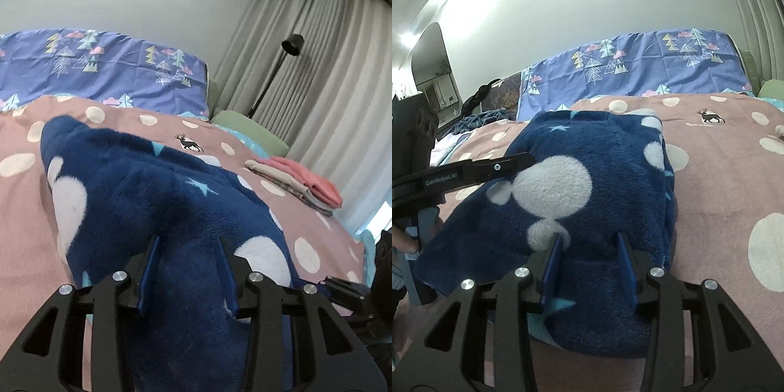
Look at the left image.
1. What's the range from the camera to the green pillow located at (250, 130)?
That's 106.3 centimeters.
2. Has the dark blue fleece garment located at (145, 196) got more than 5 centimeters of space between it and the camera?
yep
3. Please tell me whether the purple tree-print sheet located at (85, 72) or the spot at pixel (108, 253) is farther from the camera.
The more distant is the purple tree-print sheet located at (85, 72).
